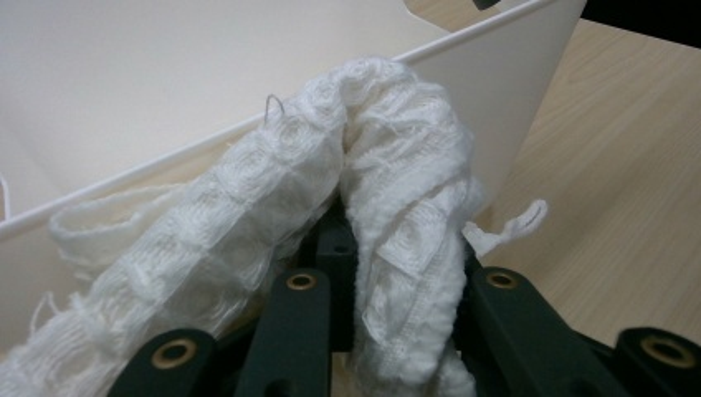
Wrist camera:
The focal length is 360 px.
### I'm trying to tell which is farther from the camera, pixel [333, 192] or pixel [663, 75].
pixel [663, 75]

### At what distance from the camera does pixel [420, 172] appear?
about 77 millimetres

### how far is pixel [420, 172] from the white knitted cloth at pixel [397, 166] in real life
about 5 millimetres

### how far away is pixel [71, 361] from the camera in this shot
about 71 millimetres

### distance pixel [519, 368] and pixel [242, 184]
about 59 millimetres

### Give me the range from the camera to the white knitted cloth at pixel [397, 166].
about 79 millimetres

